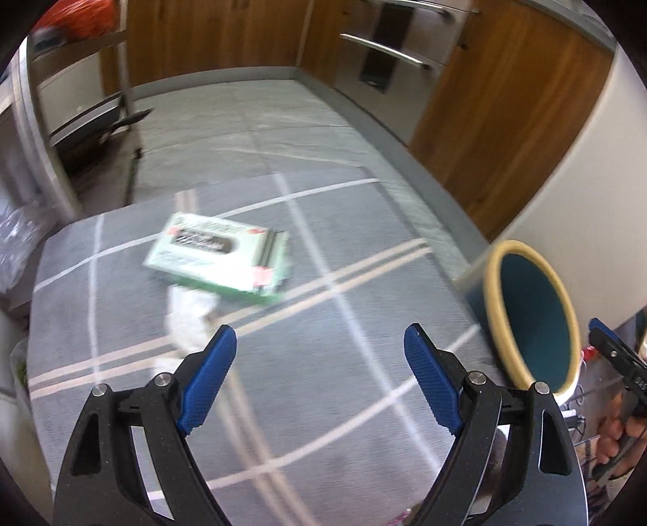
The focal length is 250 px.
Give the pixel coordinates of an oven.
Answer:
(396, 57)

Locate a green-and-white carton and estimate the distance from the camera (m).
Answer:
(220,253), 0.212 m

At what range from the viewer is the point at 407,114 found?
66.2 centimetres

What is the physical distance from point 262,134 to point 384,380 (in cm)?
86.5

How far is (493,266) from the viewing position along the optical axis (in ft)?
0.84

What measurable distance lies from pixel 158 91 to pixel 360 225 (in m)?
1.49

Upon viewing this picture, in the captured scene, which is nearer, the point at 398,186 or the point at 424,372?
the point at 424,372

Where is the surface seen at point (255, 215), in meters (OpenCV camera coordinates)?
(-0.073, -0.056, 0.268)

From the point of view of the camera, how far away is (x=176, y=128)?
2.443ft

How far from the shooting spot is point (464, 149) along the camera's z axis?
0.53 metres

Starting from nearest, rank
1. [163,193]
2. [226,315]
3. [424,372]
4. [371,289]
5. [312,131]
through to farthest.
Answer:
[424,372] < [226,315] < [371,289] < [163,193] < [312,131]

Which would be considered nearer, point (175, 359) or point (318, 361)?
point (175, 359)

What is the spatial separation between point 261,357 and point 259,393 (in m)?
0.03

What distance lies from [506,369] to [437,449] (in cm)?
11.6

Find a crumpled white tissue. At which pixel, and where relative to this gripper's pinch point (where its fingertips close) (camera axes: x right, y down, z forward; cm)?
(188, 320), offset (-10.6, 0.9, 4.7)

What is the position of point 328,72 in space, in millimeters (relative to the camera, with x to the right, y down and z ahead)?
(40, -939, 945)

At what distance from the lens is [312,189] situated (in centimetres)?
30.8

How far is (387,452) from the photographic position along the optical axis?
0.16 m

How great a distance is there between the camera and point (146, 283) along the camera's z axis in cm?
19.7

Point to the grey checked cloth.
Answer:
(344, 405)

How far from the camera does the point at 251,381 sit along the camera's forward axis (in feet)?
0.58
